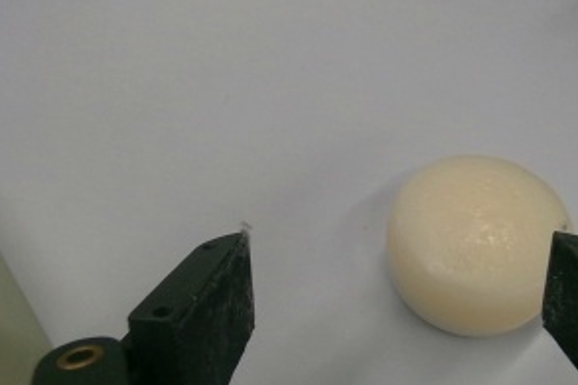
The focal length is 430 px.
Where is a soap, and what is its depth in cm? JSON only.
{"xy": [478, 241], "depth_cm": 14.5}
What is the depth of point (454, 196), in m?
0.155
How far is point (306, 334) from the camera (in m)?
0.163
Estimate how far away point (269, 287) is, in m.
0.174
